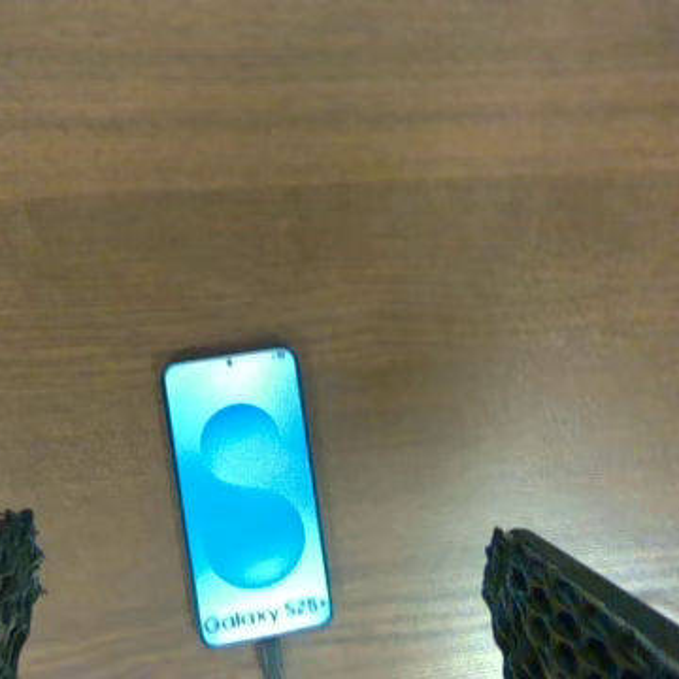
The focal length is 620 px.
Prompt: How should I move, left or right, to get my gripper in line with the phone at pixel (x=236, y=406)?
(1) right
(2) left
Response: 2

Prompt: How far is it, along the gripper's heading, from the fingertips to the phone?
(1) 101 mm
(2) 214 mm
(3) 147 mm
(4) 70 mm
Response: 2

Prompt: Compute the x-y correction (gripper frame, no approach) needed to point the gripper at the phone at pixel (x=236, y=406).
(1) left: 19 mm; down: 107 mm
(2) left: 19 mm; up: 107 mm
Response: 1

